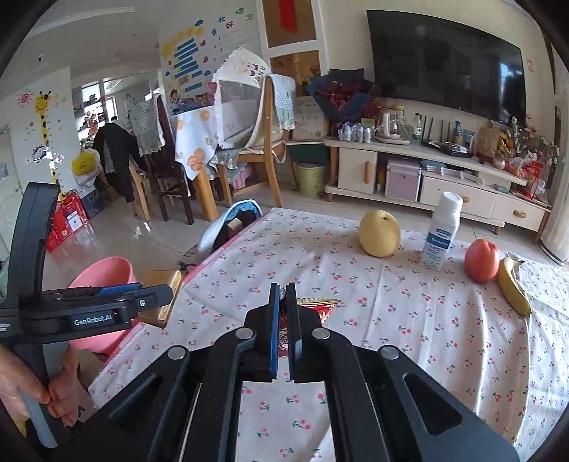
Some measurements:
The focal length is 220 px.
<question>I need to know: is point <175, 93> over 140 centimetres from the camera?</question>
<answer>yes</answer>
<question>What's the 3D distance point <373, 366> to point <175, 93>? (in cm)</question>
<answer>290.6 centimetres</answer>
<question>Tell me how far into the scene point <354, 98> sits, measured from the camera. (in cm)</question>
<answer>111.3 centimetres</answer>
